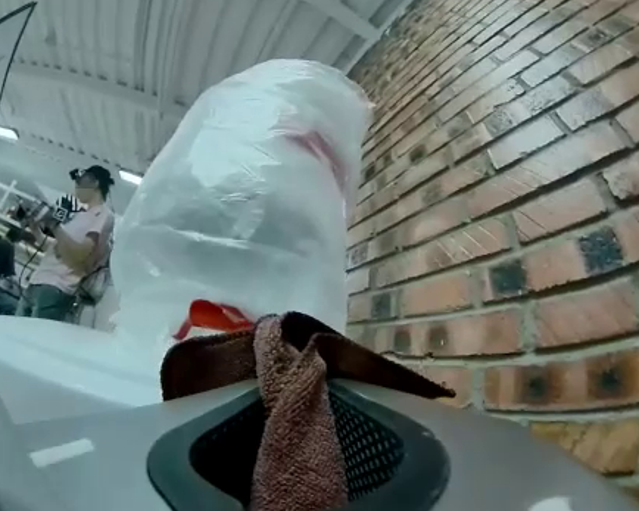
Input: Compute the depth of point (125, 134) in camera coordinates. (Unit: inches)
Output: That's 80.5 inches.
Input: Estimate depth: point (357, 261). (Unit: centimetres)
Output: 47.8 centimetres from the camera.
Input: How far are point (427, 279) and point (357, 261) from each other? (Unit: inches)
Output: About 7.2 inches.
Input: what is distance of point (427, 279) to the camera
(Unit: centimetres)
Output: The camera is 31.7 centimetres from point (427, 279).
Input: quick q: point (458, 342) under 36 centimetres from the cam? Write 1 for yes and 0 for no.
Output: 1
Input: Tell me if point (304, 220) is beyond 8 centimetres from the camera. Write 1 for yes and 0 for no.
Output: 1
